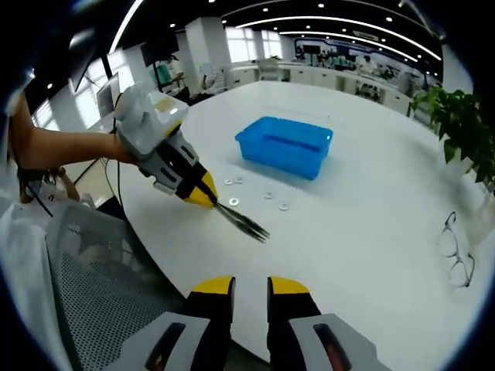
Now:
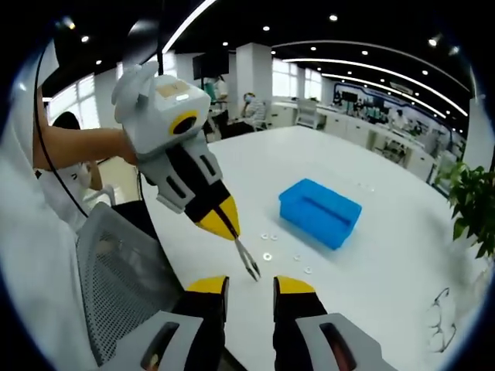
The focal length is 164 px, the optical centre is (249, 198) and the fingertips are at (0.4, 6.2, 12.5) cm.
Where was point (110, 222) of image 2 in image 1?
[74, 214]
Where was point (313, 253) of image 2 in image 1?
[286, 188]
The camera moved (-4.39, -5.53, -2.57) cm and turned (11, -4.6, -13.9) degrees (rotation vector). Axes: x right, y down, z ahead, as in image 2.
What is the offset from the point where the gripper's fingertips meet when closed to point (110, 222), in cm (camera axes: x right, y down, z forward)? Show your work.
In image 1: (74, 214)
Lens distortion: too large to triangulate
Depth by eye ≈ 20.3 cm
Right of the camera ≈ -23.8 cm
Down from the camera ≈ 4.2 cm
Offset = (right, down, depth) - fingertips = (-23.8, 4.2, 20.3) - (0.4, 6.2, 12.5) = (-24.2, -2.0, 7.8) cm
Would the fingertips close on that exact spot? no
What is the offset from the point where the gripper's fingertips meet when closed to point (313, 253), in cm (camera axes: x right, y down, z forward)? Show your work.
In image 1: (286, 188)
Lens distortion: too large to triangulate
Depth by eye ≈ 28.4 cm
Right of the camera ≈ 12.3 cm
Down from the camera ≈ 10.6 cm
Offset = (right, down, depth) - fingertips = (12.3, 10.6, 28.4) - (0.4, 6.2, 12.5) = (11.9, 4.4, 15.9) cm
Would the fingertips close on that exact spot? no
